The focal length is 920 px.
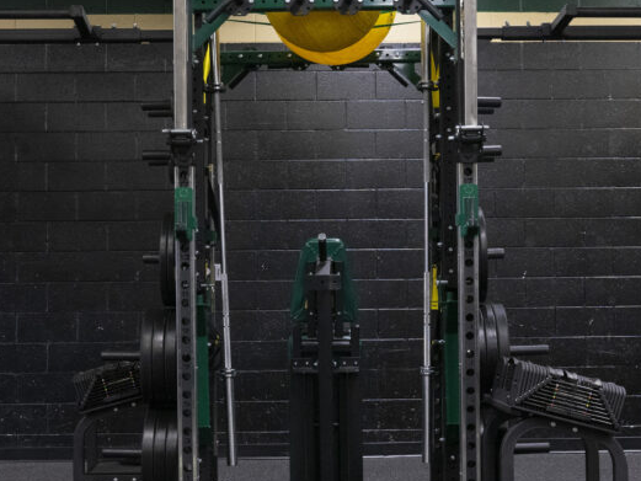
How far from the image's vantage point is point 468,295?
4033mm

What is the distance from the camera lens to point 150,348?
4476mm

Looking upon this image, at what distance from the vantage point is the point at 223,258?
5.14 metres

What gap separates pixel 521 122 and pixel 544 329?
1533 mm

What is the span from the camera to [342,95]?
6.80 m

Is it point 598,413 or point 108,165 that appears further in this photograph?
point 108,165

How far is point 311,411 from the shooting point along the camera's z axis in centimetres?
451

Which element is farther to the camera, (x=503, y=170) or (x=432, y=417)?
(x=503, y=170)

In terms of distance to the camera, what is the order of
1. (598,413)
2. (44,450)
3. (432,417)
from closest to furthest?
(598,413) < (432,417) < (44,450)

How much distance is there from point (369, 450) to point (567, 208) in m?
2.29

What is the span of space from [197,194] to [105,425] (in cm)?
301

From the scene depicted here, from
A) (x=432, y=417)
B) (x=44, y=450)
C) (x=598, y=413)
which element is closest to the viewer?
(x=598, y=413)

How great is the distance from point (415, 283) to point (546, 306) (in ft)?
3.24

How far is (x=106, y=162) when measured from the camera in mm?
6775

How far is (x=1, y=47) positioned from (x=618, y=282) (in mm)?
4834

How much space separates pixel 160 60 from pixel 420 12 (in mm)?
2953

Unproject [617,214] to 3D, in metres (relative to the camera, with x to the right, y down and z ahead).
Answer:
(2.19, -0.19, 6.78)

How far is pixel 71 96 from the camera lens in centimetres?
679

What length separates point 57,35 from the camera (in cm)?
482

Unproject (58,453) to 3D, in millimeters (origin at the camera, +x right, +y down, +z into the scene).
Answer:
(-1883, 1530, 6705)

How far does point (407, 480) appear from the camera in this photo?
19.2ft

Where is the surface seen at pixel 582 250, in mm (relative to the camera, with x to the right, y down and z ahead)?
(1934, 73, 6783)

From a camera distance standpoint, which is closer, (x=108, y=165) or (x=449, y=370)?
(x=449, y=370)
